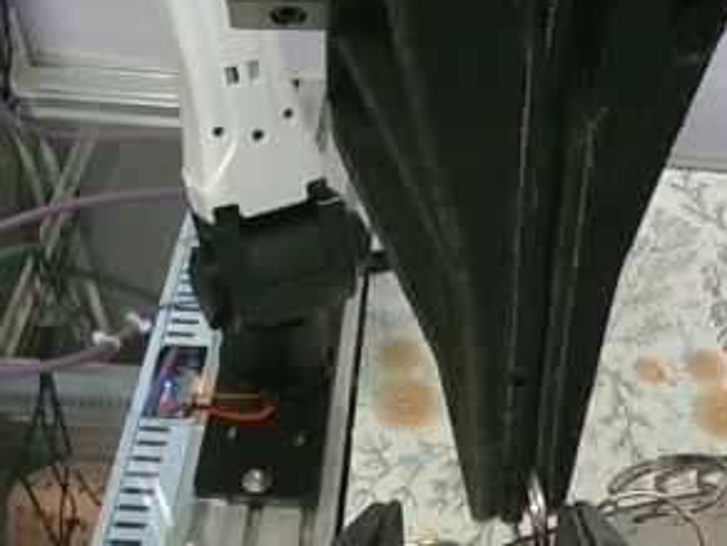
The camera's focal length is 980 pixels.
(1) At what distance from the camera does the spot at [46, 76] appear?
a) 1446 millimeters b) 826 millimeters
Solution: b)
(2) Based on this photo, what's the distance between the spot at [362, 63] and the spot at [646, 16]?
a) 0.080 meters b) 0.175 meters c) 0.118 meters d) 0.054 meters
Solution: d)
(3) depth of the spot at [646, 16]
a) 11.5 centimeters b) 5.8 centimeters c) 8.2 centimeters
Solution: a)
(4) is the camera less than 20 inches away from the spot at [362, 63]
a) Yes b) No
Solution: a)
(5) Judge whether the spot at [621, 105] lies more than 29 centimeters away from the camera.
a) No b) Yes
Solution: a)
